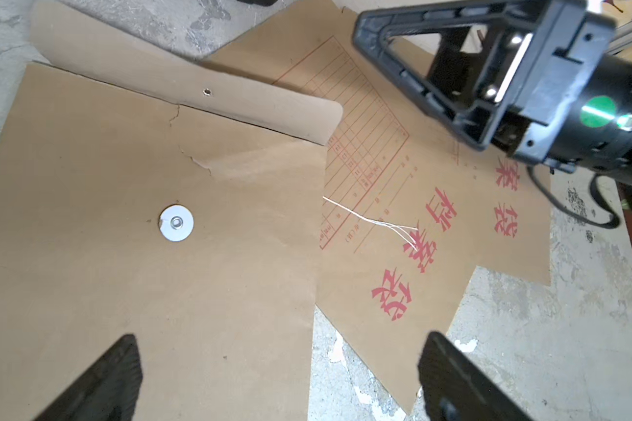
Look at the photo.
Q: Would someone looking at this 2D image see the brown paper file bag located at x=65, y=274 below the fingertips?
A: No.
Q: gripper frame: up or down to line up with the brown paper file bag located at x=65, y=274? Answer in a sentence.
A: For pointing at the brown paper file bag located at x=65, y=274, the required vertical shift in the gripper's own frame is down.
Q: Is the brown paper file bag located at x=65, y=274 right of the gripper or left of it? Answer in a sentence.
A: To center on the brown paper file bag located at x=65, y=274, the arm must translate left.
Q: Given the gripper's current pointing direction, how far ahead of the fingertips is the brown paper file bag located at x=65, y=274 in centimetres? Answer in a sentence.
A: For the fingertips to be even with the brown paper file bag located at x=65, y=274, the arm must advance 9.6 centimeters.
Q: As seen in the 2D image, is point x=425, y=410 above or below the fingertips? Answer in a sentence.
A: In the 2D image, point x=425, y=410 is below the fingertips.
